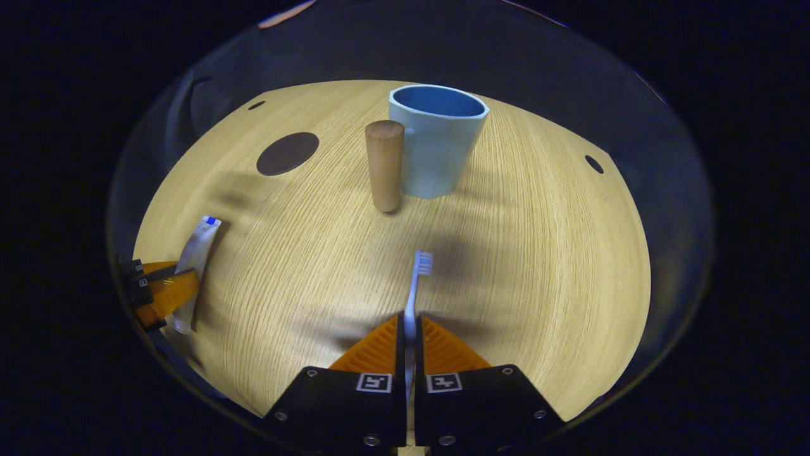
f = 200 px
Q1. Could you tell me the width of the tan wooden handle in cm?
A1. I'd say 2.1 centimetres.

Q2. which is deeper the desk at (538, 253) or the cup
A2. It would be the desk.

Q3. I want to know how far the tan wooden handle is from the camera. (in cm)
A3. Approximately 11.6 centimetres.

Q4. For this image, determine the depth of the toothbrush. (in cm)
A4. Maybe 13.4 centimetres.

